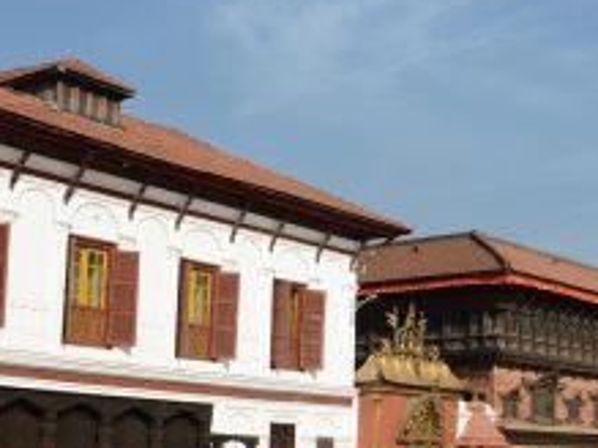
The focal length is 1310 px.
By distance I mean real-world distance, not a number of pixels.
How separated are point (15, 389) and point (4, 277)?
2.23 meters

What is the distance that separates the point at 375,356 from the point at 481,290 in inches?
337

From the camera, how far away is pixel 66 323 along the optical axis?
28.0 meters

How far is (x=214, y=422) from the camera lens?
102 ft

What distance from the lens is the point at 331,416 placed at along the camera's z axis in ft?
113

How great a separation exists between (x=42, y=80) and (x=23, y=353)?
6554mm

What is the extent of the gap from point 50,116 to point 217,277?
5.55 metres

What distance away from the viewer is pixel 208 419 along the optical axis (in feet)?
102

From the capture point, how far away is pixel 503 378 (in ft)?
142

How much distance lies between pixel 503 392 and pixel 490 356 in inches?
51.0

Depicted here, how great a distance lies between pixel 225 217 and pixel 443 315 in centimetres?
1551

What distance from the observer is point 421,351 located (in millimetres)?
38696

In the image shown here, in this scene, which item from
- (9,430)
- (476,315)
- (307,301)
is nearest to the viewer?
(9,430)

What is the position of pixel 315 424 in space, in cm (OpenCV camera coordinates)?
(43, 512, 3376)

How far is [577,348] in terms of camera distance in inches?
1872

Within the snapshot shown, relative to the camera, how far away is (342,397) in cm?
3474

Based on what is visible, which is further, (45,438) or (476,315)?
(476,315)

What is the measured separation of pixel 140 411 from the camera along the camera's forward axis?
96.9 feet

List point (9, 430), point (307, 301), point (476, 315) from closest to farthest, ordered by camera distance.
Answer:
point (9, 430)
point (307, 301)
point (476, 315)

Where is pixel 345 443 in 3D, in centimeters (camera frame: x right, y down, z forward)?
(122, 578, 3470)

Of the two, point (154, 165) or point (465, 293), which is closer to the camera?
point (154, 165)

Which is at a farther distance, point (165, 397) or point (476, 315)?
point (476, 315)

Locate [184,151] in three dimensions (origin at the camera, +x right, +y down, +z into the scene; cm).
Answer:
(-270, -174, 3252)
